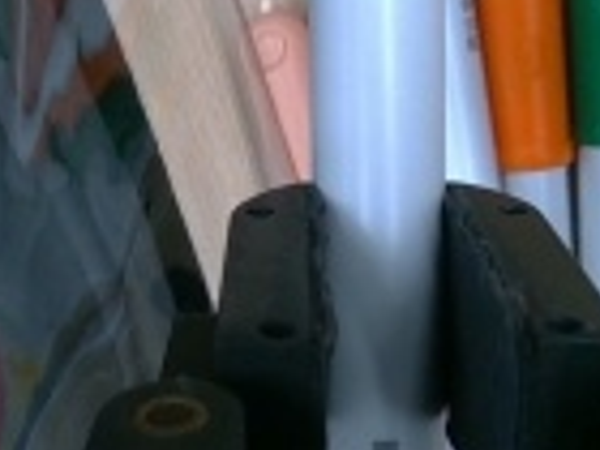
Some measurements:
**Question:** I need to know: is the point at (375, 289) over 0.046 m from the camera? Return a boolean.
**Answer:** True

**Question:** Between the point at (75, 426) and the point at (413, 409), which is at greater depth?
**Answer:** point at (75, 426)

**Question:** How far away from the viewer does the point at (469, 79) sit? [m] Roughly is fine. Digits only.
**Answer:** 0.18

